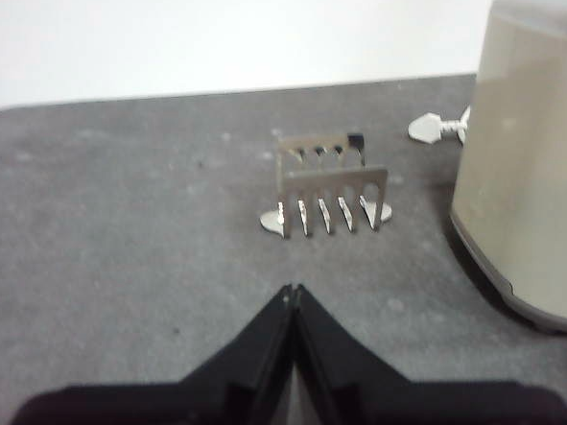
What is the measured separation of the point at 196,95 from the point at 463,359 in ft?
1.91

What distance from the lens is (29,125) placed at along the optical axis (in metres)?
0.62

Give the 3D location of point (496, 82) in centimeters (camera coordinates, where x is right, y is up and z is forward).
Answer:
(12.5, 7.6, 25.5)

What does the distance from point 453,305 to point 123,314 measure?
0.713 feet

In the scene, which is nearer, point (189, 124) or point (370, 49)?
point (189, 124)

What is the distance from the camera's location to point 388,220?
37.4cm

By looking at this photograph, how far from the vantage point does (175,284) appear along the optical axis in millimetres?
314

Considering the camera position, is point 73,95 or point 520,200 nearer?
point 520,200

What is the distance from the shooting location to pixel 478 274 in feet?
1.02

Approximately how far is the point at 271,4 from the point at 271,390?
2.239 feet

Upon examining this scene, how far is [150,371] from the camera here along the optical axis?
0.25 meters

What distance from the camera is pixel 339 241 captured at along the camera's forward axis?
0.35 m

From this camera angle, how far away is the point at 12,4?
63.3cm

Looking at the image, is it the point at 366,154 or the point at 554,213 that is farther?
the point at 366,154

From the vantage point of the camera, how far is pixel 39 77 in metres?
0.69

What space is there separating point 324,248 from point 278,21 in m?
0.48

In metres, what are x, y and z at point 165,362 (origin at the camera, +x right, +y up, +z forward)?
(-0.069, -0.087, 0.257)
